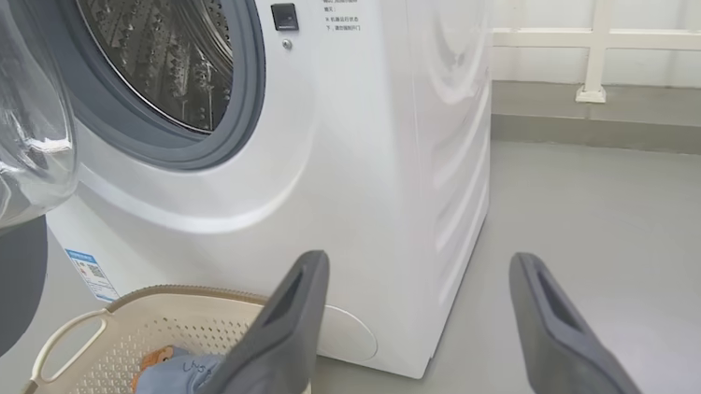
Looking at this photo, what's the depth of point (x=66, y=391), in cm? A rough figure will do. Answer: Somewhere near 56 cm.
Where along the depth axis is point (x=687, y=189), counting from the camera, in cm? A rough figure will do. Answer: 87 cm, roughly.
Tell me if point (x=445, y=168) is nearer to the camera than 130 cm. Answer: Yes.
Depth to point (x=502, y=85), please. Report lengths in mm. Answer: About 1326 mm.
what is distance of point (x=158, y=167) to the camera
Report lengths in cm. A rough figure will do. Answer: That's 59 cm.
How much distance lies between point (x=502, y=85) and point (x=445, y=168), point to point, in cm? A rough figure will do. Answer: It comes to 88 cm.
